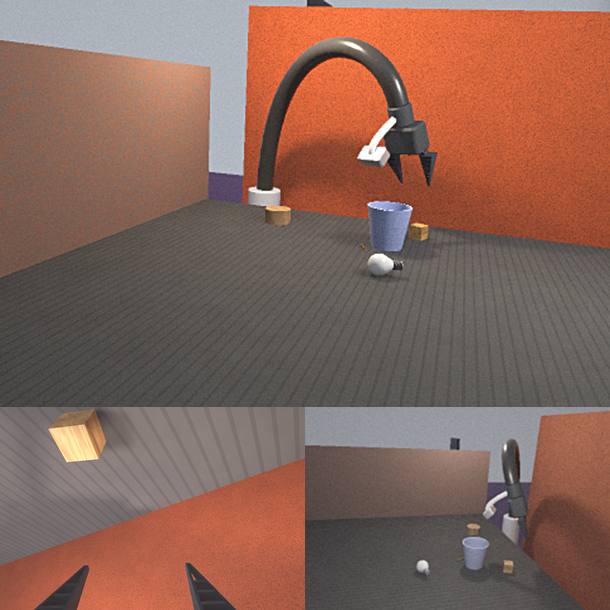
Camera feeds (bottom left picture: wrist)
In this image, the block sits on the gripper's left.
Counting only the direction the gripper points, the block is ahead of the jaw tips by 0.05 metres.
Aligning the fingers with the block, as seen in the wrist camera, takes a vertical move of 0.08 metres up.
